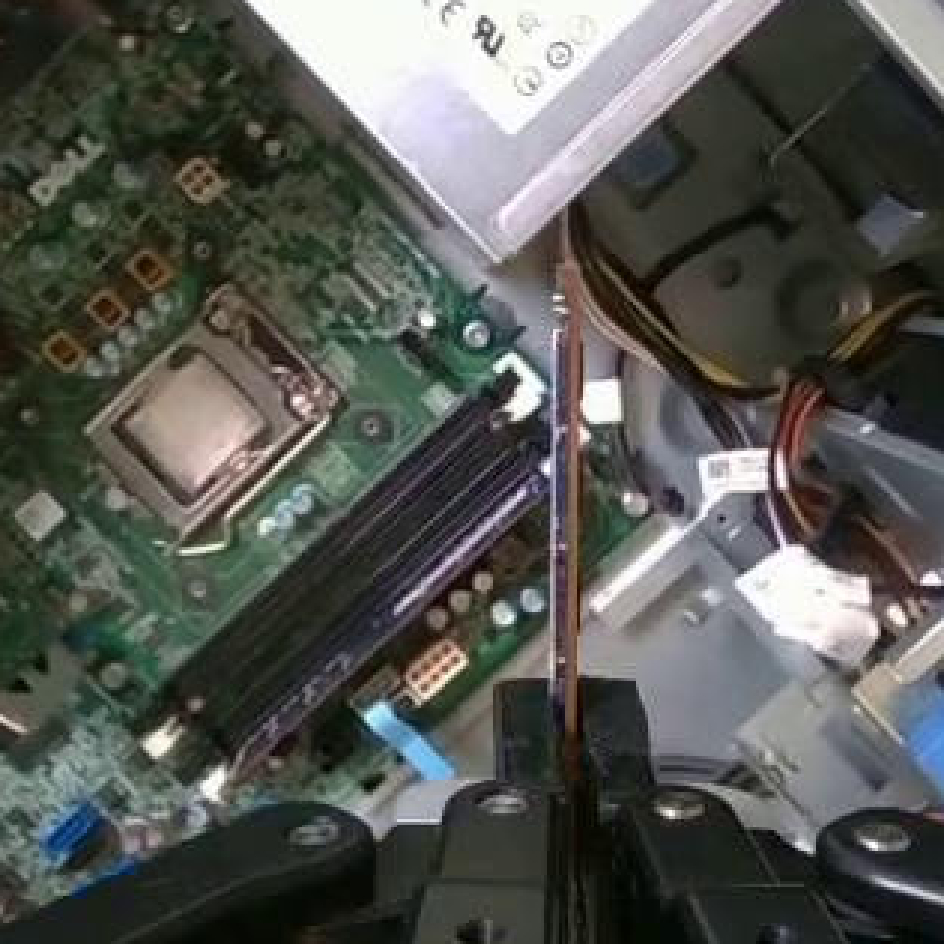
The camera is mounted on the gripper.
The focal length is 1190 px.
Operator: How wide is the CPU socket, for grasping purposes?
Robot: 6.6 cm
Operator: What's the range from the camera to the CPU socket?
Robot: 36.2 cm
